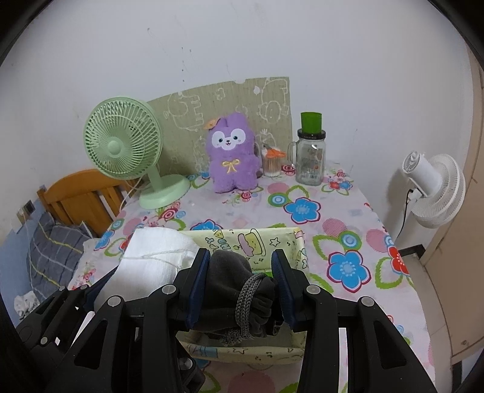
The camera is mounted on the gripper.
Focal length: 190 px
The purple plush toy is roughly 12 cm across.
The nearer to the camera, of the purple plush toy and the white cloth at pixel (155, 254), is the white cloth.
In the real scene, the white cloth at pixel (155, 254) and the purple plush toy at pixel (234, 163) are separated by 37 cm, point to point.
